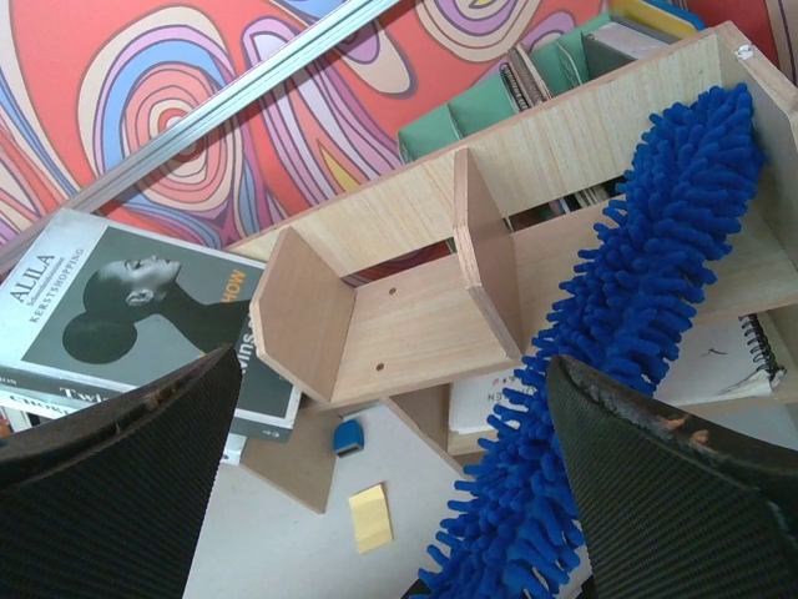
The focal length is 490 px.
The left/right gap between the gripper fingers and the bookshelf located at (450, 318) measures 4.8cm right.
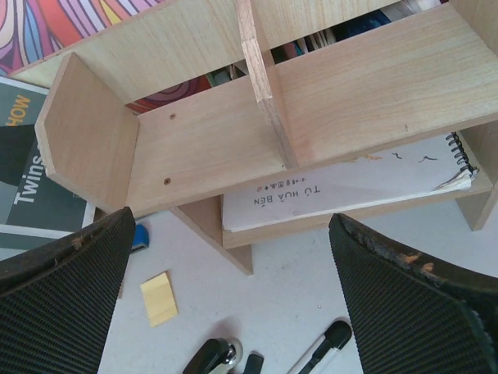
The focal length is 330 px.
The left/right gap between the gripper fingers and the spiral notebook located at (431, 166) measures 21.4cm right.
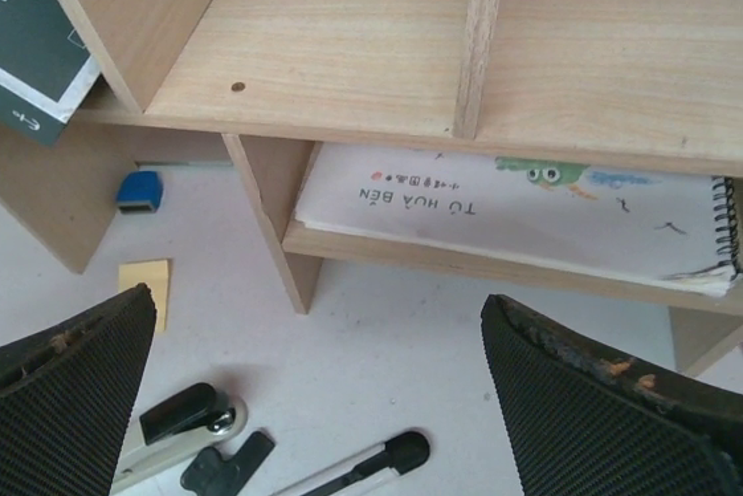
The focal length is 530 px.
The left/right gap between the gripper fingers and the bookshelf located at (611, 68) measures 15.0cm right.
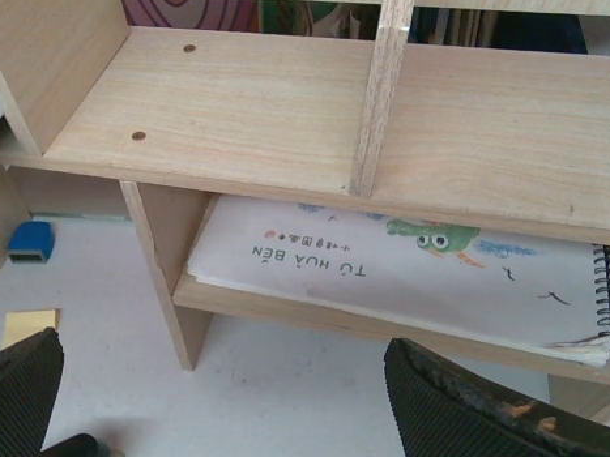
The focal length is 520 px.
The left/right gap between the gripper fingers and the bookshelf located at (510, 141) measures 15.0cm right.
